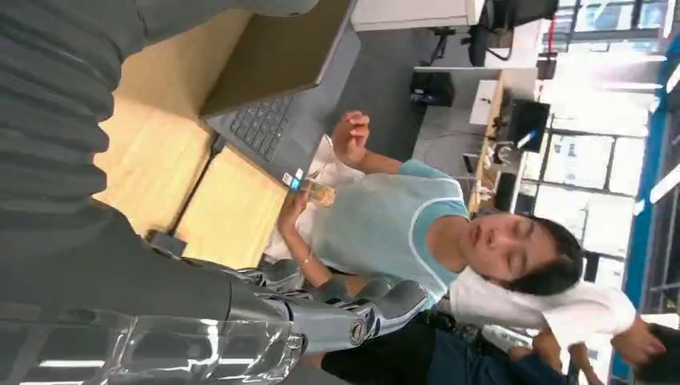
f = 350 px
How far apart, point to point, are point (342, 196) and point (309, 226) (cm)?
Answer: 13.6 cm
Give the depth of point (445, 368) relative to the camera. (in cm)
Answer: 130.4 cm
How far is point (309, 226) from me, looking through this camera (cm)?
Answer: 105.4 cm
From the camera, how far is point (443, 366) (cm)?
Answer: 130.7 cm
How far does point (445, 368) sit from point (312, 224) (cm)?
Answer: 78.6 cm
Could you estimate how far point (342, 196) is from the camera (cm)?
Answer: 103.3 cm
What is the distance between the camera and point (312, 224) (cm)?
Answer: 105.5 cm
